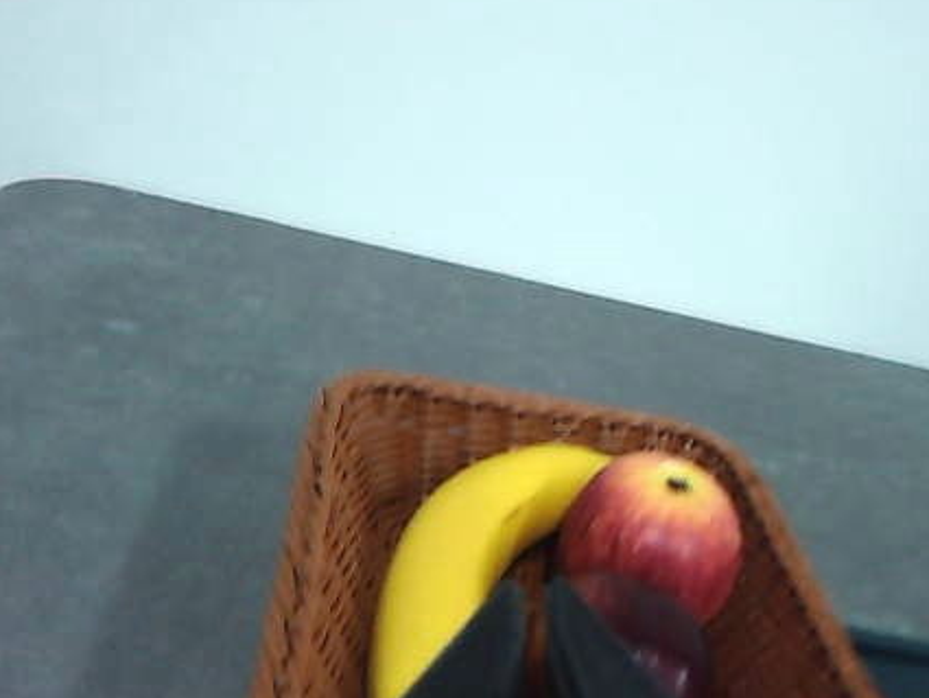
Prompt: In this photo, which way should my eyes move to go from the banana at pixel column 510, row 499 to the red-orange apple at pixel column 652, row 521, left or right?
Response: Right.

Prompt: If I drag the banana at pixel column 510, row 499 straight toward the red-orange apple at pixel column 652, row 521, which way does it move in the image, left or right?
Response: Right.

